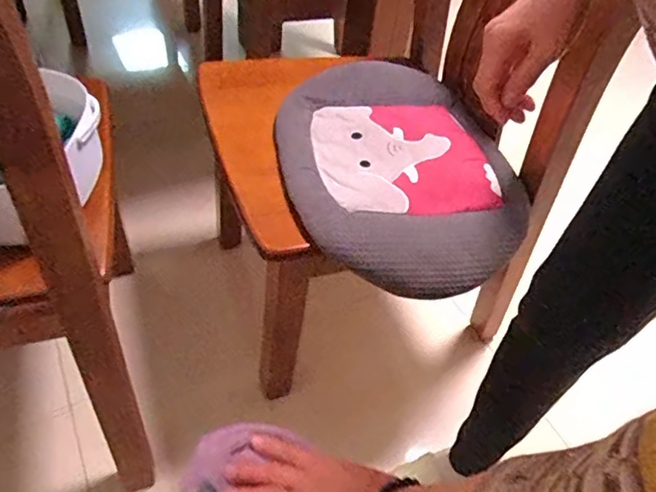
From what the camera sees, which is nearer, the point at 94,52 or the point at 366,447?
the point at 366,447

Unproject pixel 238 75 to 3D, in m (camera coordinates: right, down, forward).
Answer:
(-0.163, -0.308, 0.977)

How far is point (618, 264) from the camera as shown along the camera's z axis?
613 mm

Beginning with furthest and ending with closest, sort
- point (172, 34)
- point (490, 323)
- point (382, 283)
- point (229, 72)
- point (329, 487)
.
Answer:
point (172, 34)
point (490, 323)
point (229, 72)
point (382, 283)
point (329, 487)

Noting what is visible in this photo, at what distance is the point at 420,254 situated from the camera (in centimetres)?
71.0

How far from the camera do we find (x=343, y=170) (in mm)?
772

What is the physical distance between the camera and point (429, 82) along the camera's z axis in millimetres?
927

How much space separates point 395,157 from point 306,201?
157 mm

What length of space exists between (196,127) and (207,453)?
1160mm

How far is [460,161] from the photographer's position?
2.620 ft

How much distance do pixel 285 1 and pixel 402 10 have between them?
2.355 ft

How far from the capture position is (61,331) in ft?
2.16

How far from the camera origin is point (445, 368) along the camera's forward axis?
111.5 centimetres

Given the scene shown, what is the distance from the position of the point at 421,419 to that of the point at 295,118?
0.63 m

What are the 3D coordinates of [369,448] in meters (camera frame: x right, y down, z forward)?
(0.079, 0.388, 1.035)

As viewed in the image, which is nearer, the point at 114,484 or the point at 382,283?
the point at 382,283

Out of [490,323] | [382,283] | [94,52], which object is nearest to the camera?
[382,283]

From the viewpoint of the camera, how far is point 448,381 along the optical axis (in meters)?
1.11

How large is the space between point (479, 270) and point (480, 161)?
0.17 meters

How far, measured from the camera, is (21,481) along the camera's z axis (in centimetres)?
99.3

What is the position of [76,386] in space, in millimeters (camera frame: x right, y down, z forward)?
(-438, 244, 941)

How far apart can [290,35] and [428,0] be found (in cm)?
99.9
